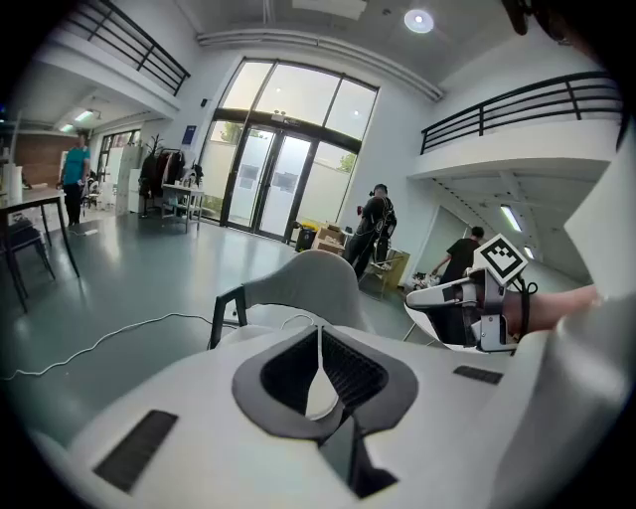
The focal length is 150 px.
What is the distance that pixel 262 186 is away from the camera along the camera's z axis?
2.986m

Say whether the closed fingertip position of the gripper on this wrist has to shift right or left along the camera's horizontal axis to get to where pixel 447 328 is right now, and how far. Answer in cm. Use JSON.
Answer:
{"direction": "right", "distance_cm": 18.9}

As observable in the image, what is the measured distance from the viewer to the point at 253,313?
3.754 feet

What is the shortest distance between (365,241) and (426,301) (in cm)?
199.3

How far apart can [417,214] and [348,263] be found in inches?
136.81

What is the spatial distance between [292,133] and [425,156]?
9.259 feet

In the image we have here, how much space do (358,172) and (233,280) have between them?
294.0cm

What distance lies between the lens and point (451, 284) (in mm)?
167

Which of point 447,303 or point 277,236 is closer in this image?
point 447,303

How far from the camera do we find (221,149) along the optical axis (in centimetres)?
265.3

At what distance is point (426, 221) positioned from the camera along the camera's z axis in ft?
10.360

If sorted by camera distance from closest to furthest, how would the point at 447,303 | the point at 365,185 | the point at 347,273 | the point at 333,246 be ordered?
the point at 447,303 → the point at 347,273 → the point at 333,246 → the point at 365,185

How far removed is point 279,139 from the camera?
8.979ft

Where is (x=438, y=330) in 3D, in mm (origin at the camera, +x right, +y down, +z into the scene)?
(187, 120, 181)

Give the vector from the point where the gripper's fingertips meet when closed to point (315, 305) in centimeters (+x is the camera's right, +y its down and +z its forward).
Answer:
(-1.9, 16.6, 50.2)

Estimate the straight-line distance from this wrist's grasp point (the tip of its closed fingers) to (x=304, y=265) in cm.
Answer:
50.4

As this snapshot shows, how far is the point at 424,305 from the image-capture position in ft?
0.613

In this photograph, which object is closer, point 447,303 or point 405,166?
point 447,303

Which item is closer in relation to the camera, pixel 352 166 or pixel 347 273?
pixel 347 273

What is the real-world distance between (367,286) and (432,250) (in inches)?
95.96

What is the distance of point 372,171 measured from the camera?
2.806m

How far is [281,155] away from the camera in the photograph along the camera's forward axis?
2868mm

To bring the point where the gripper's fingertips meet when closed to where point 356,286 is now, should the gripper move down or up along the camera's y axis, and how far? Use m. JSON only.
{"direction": "down", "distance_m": 0.074}

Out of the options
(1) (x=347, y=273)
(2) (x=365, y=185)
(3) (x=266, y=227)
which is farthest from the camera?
(3) (x=266, y=227)

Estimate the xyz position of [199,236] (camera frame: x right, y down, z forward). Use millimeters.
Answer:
(-2052, -304, 2190)

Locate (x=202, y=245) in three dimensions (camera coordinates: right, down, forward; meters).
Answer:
(-1.754, -0.131, 1.944)

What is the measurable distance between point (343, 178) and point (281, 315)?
9.883 feet
